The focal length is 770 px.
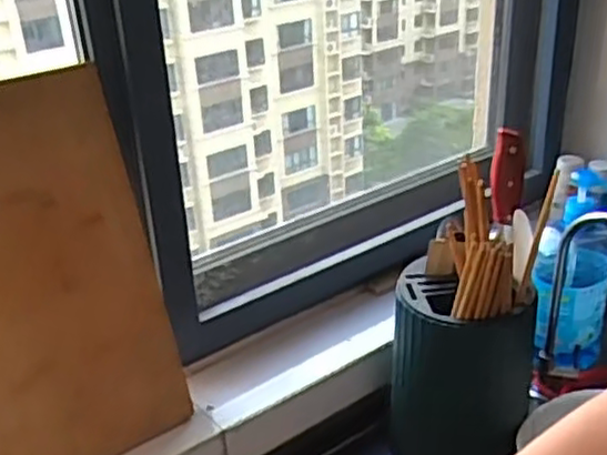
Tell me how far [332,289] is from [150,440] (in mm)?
322

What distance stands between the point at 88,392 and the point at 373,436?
1.234ft

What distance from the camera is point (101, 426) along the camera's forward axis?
77.0 centimetres

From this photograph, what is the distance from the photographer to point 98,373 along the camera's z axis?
77.1 centimetres

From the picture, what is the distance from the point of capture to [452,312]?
2.530 ft

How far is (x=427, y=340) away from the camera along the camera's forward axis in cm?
78.4

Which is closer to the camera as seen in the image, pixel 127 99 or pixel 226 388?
pixel 127 99

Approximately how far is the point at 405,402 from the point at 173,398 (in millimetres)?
251

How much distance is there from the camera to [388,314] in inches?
41.76

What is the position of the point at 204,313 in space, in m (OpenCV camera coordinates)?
(-0.114, 0.101, 0.893)

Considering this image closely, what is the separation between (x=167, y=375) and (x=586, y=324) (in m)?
0.525

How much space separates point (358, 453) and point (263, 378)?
0.154m

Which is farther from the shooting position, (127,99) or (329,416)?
(329,416)

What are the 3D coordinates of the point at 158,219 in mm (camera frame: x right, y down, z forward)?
(-153, -7, 822)

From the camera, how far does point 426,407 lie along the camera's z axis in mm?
841

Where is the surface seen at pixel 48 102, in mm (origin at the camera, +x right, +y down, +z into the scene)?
(-233, -113, 720)

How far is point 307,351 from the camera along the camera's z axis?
1.011 meters

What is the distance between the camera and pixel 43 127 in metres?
0.724

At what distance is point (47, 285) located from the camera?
738 millimetres

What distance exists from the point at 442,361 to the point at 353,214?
31.5 cm
